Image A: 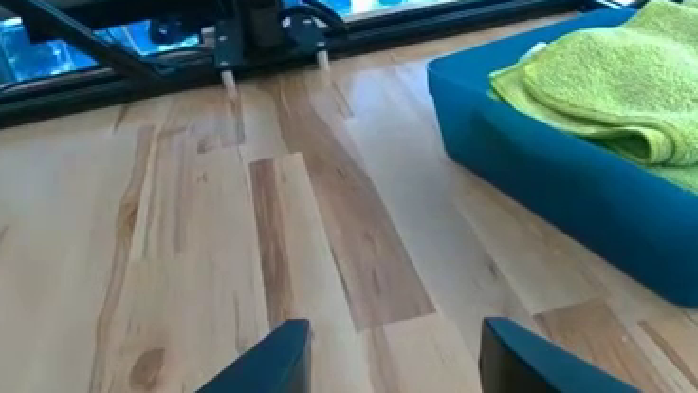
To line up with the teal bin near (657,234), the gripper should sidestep right.
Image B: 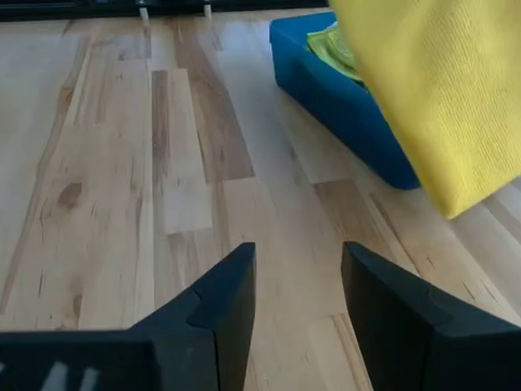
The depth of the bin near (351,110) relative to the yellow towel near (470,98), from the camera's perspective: farther.
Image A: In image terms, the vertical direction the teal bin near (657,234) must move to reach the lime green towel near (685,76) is up.
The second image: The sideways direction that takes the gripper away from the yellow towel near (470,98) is left.
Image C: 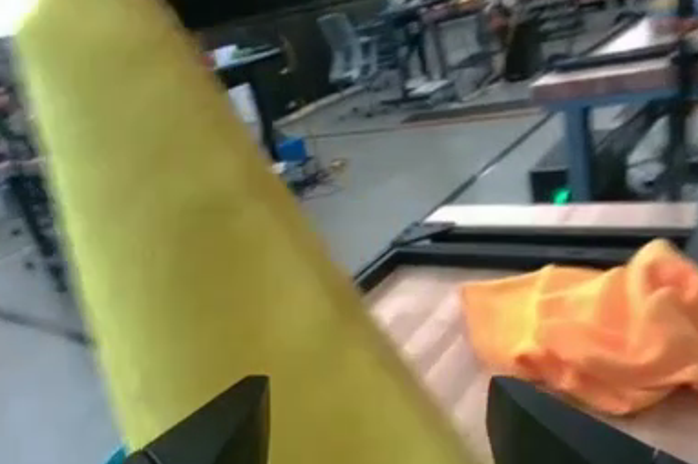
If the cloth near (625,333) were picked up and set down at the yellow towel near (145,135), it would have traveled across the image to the left.
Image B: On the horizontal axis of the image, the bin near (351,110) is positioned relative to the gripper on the right.
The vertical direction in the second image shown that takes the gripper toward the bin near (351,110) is up.
